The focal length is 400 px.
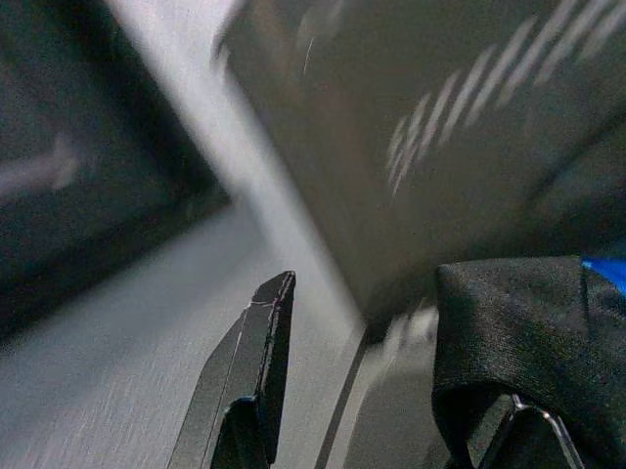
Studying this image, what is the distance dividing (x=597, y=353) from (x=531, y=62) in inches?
8.34

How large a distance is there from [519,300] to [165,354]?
0.378 meters

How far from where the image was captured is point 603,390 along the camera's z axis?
0.063 meters

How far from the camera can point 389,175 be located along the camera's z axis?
27.4cm

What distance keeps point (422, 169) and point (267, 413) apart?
22.1 centimetres

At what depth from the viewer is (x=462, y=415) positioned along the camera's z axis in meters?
0.077

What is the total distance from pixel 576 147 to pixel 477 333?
20.4 cm

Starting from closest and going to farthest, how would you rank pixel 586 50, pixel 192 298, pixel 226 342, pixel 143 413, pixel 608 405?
1. pixel 608 405
2. pixel 226 342
3. pixel 586 50
4. pixel 143 413
5. pixel 192 298

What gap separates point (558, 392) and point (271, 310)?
0.056 meters

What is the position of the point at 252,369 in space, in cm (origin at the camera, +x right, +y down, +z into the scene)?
(-1.2, 2.6, 7.4)

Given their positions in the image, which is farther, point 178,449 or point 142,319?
point 142,319

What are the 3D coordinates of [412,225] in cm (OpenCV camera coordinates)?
(6.6, -0.6, 27.7)

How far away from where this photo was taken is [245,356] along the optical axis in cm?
7.7

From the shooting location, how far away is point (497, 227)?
25.8 centimetres

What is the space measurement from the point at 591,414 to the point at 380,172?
0.226 m

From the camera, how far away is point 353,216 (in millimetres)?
295

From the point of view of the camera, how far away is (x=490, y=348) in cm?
7.5

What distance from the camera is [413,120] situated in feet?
0.850

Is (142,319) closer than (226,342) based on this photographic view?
No

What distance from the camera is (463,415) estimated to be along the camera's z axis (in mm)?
77

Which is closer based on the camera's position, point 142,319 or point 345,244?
point 345,244

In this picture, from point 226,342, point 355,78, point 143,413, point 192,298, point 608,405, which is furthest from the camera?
point 192,298

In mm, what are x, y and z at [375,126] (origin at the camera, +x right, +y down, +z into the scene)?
(39, -72, 268)
